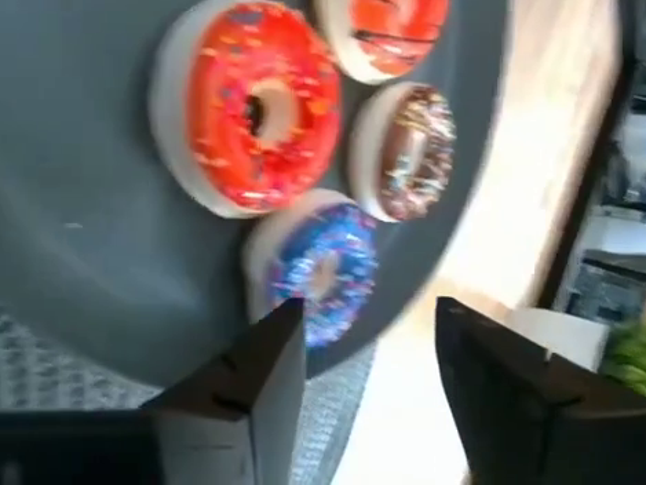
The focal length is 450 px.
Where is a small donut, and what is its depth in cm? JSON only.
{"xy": [244, 101], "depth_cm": 9.4}
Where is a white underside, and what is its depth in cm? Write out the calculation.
Location: (265, 243)
Opposite edges: (246, 291), (321, 189)
Span in the image = √((321 - 246)² + (291 - 189)²) = 127 px
Real span ≈ 3.6 cm
Distance from the camera = focal length · real span / span in the image = 450 · 3.6 / 127 = 12.8 cm
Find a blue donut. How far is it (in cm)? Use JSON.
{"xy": [332, 236], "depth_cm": 12.5}
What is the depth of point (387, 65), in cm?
13.1
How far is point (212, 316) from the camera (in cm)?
12.0
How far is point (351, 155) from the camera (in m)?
0.149
